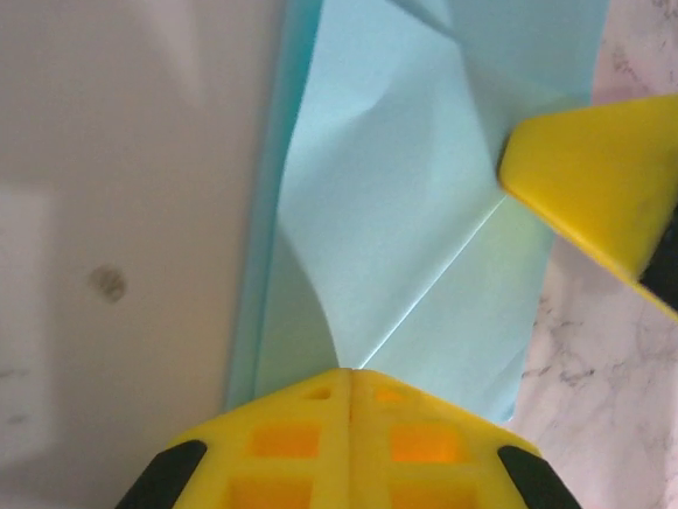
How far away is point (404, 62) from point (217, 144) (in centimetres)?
3.9

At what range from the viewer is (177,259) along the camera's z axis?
67 mm

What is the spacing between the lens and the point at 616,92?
0.137 metres

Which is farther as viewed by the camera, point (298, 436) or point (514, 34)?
point (514, 34)

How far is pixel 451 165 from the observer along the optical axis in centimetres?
9.7

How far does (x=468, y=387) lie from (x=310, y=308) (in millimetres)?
61

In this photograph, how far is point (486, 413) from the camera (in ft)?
0.428

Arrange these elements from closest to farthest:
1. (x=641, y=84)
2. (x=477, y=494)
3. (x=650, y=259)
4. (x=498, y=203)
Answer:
1. (x=477, y=494)
2. (x=650, y=259)
3. (x=498, y=203)
4. (x=641, y=84)

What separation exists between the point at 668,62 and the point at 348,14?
0.141 meters

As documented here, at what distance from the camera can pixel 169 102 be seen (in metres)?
0.061

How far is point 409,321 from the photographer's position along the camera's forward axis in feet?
0.331

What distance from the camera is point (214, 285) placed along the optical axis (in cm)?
7.1

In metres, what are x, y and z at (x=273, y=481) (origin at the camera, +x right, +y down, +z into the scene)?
(-0.008, 0.028, 0.057)

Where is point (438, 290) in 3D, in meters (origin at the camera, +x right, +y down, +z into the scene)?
(0.023, 0.008, 0.104)

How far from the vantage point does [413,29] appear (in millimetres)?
84

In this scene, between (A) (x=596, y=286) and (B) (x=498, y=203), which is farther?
(A) (x=596, y=286)

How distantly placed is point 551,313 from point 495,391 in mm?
33

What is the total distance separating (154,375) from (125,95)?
1.57 inches

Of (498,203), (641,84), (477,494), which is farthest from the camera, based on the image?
(641,84)

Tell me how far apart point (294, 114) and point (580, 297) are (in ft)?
0.414

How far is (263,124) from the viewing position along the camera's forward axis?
7.0 centimetres

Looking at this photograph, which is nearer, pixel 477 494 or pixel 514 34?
pixel 477 494

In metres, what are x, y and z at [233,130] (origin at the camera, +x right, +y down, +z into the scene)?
(-0.015, -0.018, 0.067)
